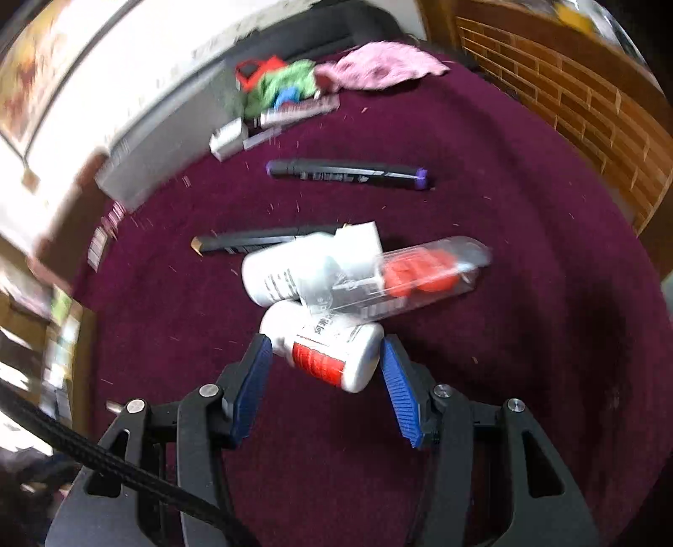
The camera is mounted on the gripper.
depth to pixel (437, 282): 12cm
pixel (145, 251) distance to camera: 29cm
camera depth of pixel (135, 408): 6cm
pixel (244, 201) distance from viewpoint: 24cm
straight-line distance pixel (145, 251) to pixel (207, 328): 20cm
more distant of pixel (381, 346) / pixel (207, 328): pixel (207, 328)
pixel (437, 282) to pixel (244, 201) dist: 19cm
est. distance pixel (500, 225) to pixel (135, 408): 20cm
